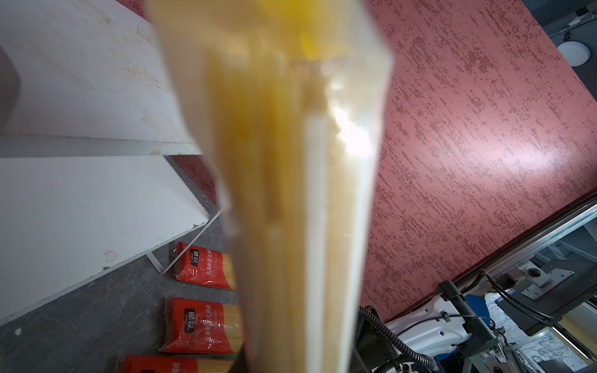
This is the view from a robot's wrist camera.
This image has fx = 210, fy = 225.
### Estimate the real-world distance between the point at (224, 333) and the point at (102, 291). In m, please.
0.217 meters.

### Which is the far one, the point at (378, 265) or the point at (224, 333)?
The point at (378, 265).

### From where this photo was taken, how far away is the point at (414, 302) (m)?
0.724 meters.

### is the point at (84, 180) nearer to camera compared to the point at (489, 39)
Yes.

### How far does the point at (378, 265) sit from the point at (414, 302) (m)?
0.180 meters.

